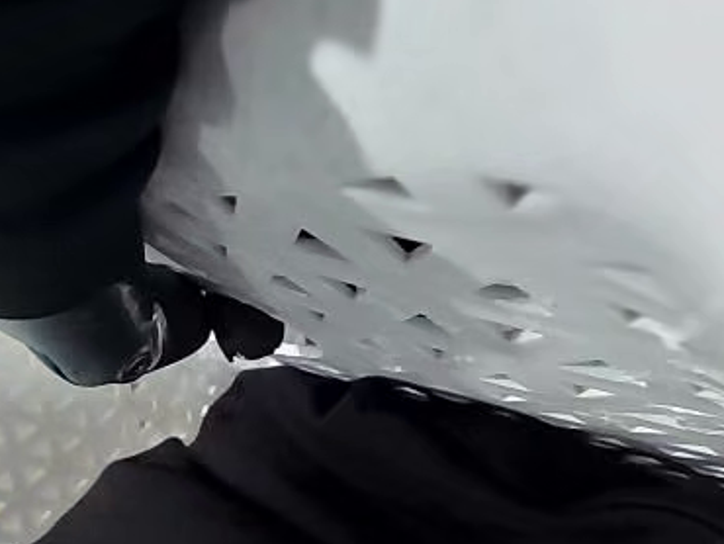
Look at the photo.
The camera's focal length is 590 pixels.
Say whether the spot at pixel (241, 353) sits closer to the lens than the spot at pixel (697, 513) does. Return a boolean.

true

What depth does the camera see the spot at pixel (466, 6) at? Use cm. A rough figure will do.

5

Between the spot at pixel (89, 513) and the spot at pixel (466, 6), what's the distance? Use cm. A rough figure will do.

14

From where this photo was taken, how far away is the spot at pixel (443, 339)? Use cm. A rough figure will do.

9

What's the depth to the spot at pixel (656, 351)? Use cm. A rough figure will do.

7

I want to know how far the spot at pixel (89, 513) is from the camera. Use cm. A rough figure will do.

13

